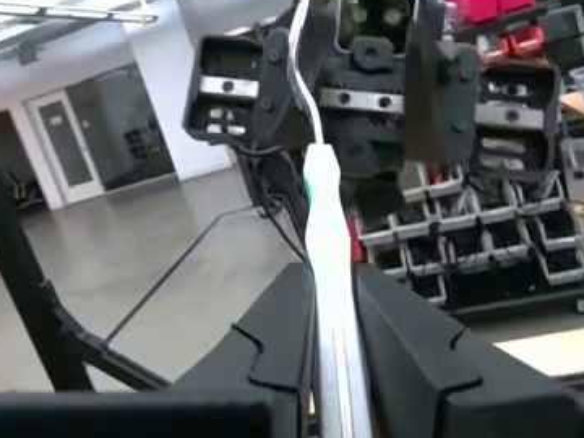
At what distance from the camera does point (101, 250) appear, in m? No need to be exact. 5.10 metres
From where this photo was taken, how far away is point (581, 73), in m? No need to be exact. 2.04 metres
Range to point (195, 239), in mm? 4603 millimetres
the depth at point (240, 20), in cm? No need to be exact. 522 centimetres
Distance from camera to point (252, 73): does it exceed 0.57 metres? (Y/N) N
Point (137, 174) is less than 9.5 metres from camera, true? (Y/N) Y
